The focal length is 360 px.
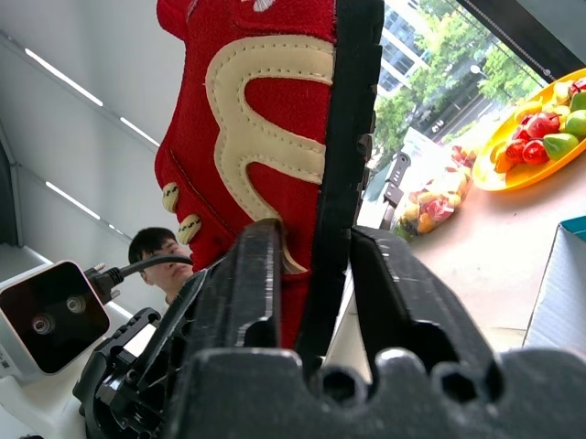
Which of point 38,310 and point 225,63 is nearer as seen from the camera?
point 225,63

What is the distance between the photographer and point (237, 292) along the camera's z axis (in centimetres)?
6.7

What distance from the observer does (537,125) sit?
38.6 cm

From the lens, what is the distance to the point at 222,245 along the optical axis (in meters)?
0.134

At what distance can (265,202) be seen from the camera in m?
0.113

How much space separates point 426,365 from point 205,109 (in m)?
0.092

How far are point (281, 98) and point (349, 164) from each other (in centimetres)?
2.5

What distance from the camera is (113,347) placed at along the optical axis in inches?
6.39

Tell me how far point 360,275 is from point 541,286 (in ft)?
0.651

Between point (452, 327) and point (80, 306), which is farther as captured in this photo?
point (80, 306)

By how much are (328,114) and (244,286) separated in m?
0.048

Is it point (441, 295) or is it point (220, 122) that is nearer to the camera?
point (441, 295)

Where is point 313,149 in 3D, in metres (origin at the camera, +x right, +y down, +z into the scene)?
(0.007, -0.019, 0.096)

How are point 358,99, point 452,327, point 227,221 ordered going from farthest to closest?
point 227,221
point 358,99
point 452,327

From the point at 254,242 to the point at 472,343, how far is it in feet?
0.160

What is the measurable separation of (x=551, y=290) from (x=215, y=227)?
0.699 feet

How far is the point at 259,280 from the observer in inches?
2.78

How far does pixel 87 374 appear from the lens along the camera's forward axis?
0.503 ft

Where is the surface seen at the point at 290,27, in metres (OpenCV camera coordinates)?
(0.001, -0.047, 0.087)

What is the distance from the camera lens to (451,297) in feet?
0.224

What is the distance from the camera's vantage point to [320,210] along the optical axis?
0.100 m

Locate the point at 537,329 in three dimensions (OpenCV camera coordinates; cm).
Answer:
(14.7, 6.5, 21.3)

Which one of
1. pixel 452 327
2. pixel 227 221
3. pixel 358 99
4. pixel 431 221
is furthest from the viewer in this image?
pixel 431 221
